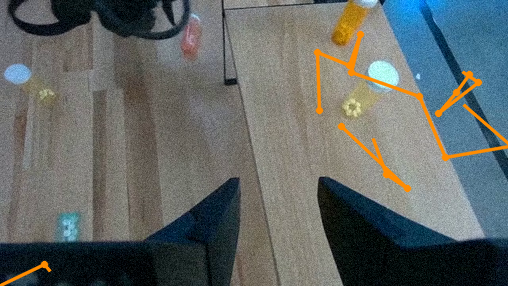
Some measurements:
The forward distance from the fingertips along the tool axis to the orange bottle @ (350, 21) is 197 millimetres.
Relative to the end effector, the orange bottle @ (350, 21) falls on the right.
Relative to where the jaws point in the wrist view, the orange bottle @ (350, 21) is 81 millimetres up.
